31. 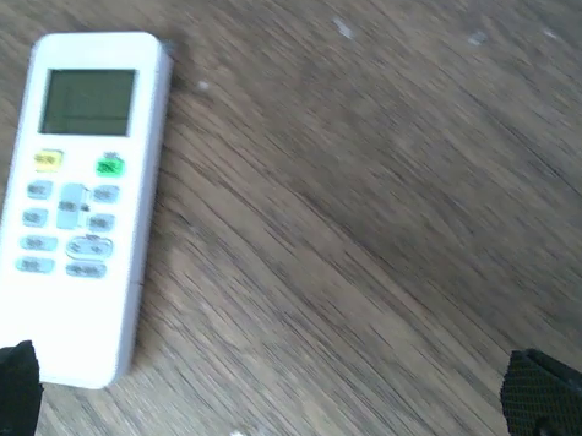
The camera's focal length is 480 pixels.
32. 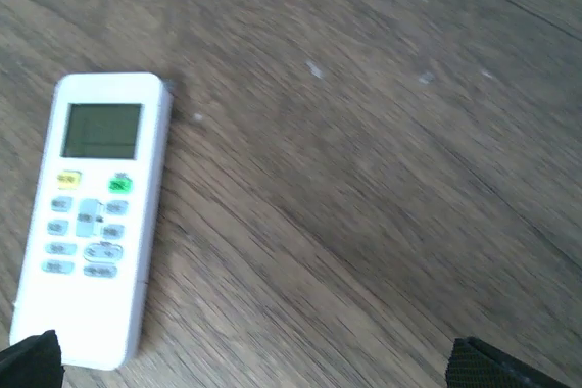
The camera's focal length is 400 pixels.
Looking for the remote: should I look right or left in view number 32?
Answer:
Left.
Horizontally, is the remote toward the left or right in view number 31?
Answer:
Left.
